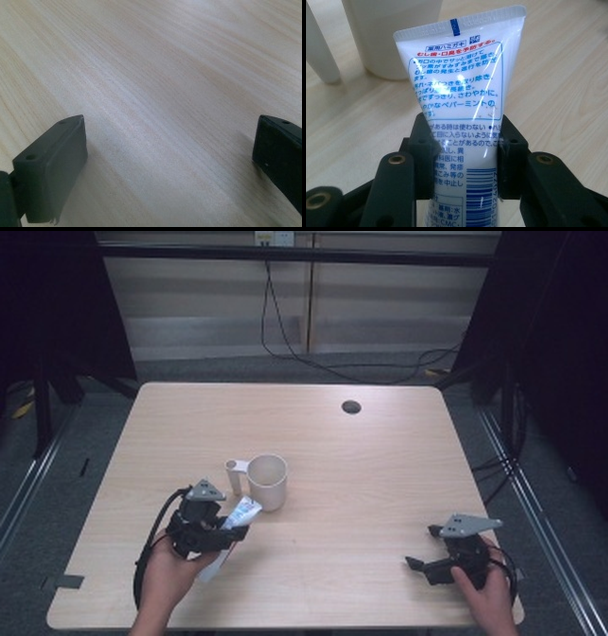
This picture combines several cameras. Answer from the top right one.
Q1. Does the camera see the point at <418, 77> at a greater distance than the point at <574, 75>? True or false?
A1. False.

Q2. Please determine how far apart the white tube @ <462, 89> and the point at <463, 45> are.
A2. About 1.8 cm, straight-line.

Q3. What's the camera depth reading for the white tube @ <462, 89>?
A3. About 8.1 cm.

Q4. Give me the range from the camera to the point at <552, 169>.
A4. Depth: 6.8 cm.

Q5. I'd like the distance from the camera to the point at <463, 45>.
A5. About 8.4 cm.

